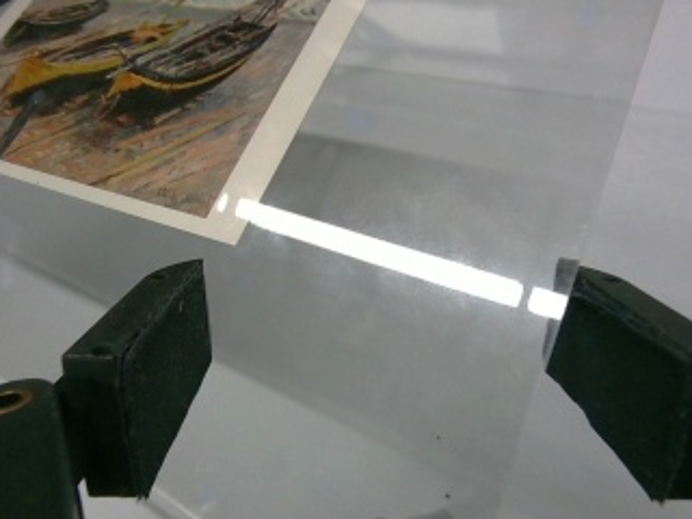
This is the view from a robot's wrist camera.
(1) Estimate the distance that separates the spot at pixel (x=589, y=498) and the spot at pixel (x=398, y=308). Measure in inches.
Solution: 3.1
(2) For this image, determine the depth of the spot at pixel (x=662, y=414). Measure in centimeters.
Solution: 7.1
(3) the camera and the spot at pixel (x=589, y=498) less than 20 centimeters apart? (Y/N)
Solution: Y
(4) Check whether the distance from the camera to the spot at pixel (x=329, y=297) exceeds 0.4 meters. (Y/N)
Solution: N
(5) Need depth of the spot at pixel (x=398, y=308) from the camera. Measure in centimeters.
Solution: 17.2
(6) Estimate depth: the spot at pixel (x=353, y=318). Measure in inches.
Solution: 6.8
